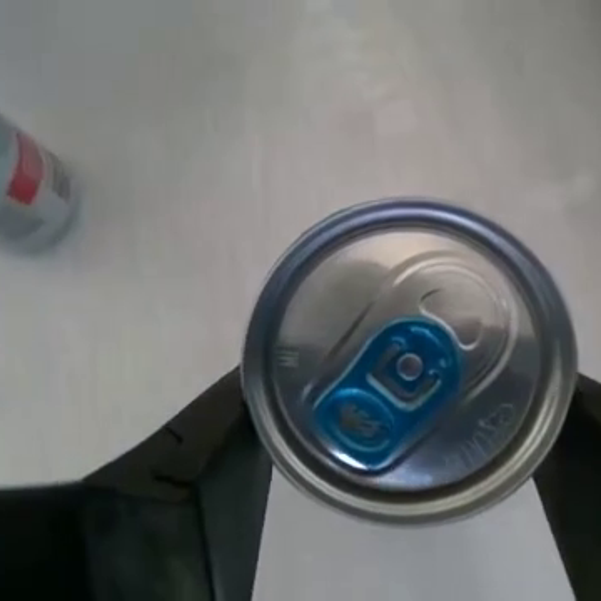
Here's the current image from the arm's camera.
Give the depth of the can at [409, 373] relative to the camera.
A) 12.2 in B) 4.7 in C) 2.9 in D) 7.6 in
C)
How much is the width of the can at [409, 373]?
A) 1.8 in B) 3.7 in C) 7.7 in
A)
